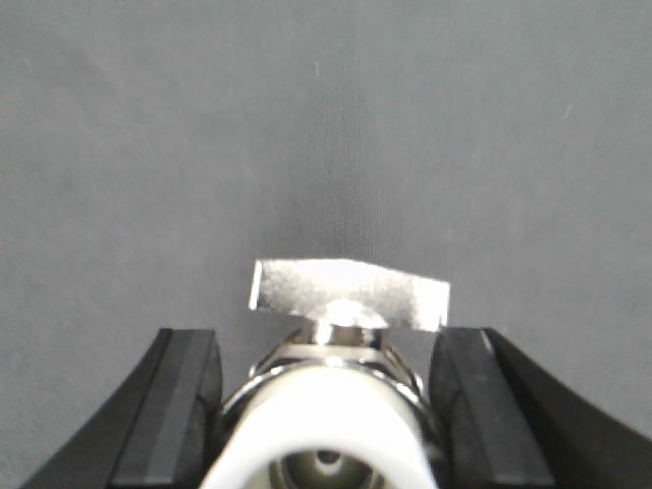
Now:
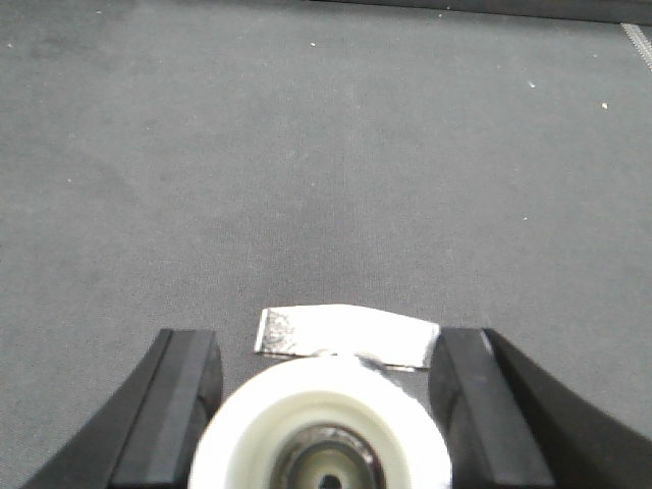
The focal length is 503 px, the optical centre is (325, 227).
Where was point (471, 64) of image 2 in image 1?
out of view
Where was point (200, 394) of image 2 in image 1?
on the gripper
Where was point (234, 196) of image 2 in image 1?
[223, 81]
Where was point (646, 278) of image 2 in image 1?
out of view
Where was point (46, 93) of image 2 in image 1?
out of view
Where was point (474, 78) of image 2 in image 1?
out of view
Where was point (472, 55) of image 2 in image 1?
out of view
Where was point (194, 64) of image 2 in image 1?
out of view
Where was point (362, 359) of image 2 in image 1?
moved
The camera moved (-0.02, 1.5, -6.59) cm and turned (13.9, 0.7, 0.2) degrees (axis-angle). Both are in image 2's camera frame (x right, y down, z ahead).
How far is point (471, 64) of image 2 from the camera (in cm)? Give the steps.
Match in image 1: out of view, so can't triangulate
Depth ≈ 70.0 cm
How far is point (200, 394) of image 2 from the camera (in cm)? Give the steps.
Match in image 1: it moves with the camera, so can't triangulate
Depth ≈ 9.4 cm
